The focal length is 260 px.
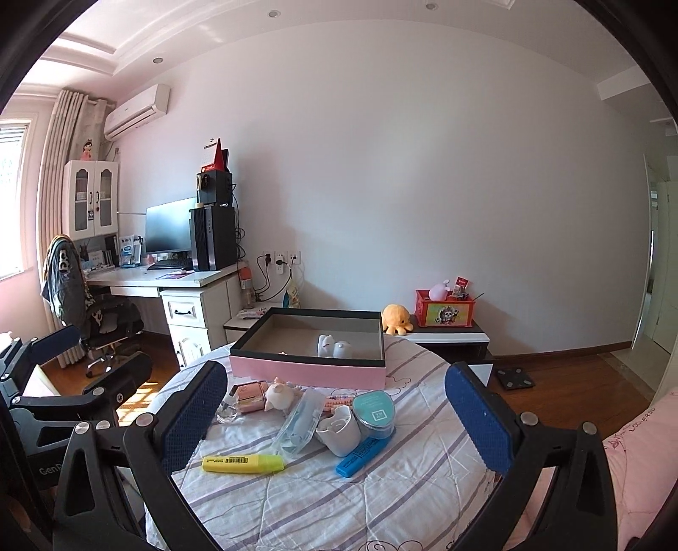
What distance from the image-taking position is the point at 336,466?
0.872ft

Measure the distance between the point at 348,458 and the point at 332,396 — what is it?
0.384 feet

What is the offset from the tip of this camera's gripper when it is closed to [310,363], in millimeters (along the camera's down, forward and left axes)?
(85, 298, 40)

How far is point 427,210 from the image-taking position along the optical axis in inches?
57.55

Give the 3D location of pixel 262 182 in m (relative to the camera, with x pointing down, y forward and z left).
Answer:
(-0.699, 1.548, 0.460)

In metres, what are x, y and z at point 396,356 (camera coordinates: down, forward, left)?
(0.138, 0.527, -0.132)

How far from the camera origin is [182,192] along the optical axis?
163.7 cm

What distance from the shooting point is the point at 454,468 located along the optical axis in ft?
0.787

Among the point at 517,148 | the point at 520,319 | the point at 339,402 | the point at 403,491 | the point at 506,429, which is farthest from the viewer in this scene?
the point at 520,319

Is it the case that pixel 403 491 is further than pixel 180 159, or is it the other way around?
pixel 180 159

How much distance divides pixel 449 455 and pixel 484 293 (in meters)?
1.535

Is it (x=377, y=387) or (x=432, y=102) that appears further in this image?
(x=432, y=102)

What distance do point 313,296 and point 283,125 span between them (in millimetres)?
1158

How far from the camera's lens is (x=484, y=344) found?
122.4cm

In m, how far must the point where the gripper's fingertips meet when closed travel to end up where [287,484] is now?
0.221

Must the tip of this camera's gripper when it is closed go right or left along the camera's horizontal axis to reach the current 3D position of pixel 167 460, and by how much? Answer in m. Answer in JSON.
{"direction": "left", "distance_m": 0.053}

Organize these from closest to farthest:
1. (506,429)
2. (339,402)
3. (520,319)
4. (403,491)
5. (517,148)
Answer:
(506,429)
(403,491)
(339,402)
(517,148)
(520,319)

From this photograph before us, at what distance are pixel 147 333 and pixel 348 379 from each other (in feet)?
8.161

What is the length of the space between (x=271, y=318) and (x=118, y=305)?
4.892 feet

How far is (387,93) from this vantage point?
1302 millimetres

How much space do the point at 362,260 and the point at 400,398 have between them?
125.1cm

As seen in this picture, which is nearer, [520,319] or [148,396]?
[148,396]

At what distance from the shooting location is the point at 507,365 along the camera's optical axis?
1569 mm

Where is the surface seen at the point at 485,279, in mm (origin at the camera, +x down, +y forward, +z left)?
(-69, 1507, -990)

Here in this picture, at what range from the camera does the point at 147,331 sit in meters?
2.061

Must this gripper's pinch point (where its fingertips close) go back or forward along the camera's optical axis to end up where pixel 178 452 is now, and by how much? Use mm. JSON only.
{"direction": "back", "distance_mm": 67}

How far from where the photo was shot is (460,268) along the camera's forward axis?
1.515 metres
